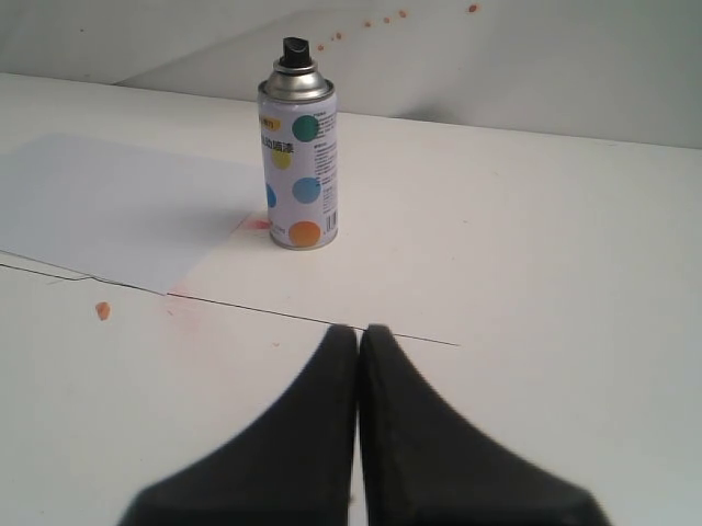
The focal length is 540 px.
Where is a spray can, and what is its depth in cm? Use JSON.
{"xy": [297, 164], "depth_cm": 41.7}
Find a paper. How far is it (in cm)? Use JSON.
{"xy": [122, 209], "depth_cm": 51.5}
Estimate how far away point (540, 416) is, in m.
0.33
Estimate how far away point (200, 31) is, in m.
0.72
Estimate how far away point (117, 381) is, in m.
0.34
